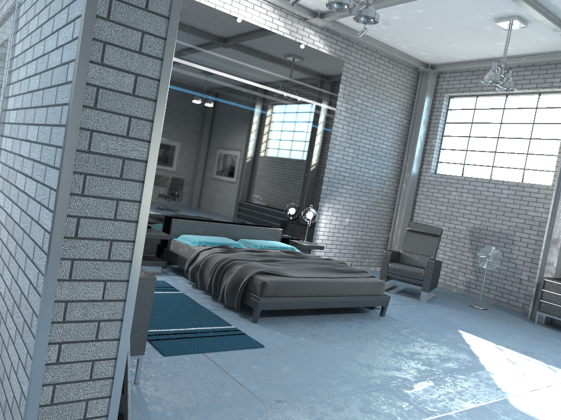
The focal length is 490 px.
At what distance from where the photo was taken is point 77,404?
1694 millimetres

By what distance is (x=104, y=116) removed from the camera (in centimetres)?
160

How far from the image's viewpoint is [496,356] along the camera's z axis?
16.2ft

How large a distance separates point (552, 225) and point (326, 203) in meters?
3.43

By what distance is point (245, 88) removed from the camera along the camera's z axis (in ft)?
22.6

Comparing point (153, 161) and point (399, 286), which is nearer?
point (153, 161)

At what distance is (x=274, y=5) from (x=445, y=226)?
4788 millimetres

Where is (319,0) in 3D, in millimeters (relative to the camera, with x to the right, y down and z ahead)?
(555, -2969, 6883)

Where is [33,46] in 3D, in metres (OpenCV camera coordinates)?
(-1.12, -0.74, 2.20)

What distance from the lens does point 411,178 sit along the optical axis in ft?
29.9

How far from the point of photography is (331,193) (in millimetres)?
8387

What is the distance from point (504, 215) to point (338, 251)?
280 centimetres

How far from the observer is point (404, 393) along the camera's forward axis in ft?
11.7

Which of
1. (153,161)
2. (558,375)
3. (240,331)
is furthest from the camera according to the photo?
(558,375)

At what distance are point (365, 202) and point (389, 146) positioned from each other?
1.16 metres

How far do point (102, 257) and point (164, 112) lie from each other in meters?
0.55

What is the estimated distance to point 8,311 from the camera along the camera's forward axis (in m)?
2.05

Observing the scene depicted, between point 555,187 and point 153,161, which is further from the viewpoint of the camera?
point 555,187

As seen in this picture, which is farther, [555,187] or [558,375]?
[555,187]

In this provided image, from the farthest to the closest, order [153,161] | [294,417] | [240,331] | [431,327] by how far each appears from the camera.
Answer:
[431,327] → [240,331] → [294,417] → [153,161]

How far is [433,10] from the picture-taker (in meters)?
6.55

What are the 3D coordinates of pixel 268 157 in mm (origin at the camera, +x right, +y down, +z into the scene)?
(-177, -795, 7307)

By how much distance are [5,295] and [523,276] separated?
7403 mm
